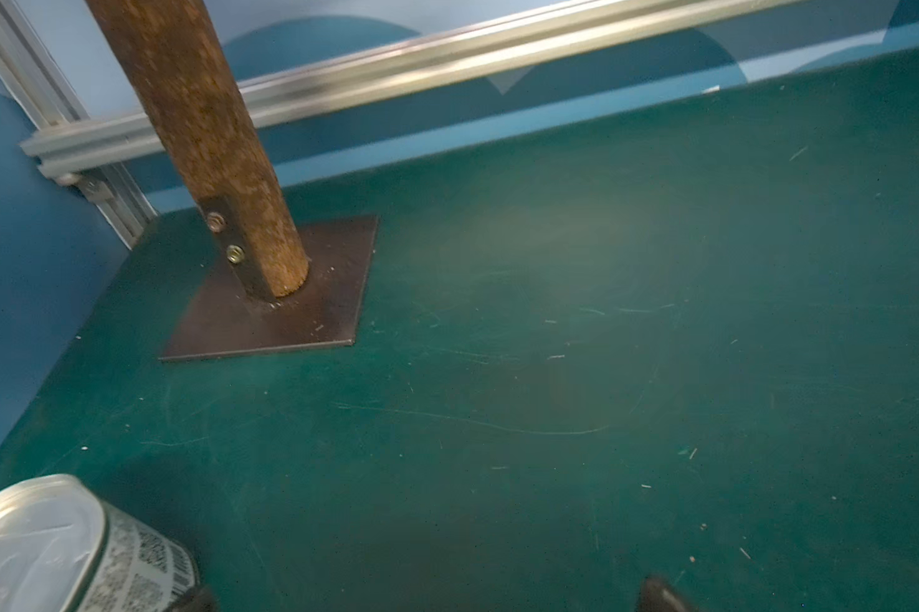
L/R offset to the plate at pixel x=312, y=314 from the tips (mm)? Roughly is fine.
73 left
Is the target, the can at pixel x=12, y=586, left or right of where the fingers are?
left
How much more forward travel do the fingers need to be level with the plate at pixel x=312, y=314 (mm)? Roughly is fine.
200
Robot self-check: advance 70 mm in gripper direction; still short of the can at pixel x=12, y=586? True or false?
False.
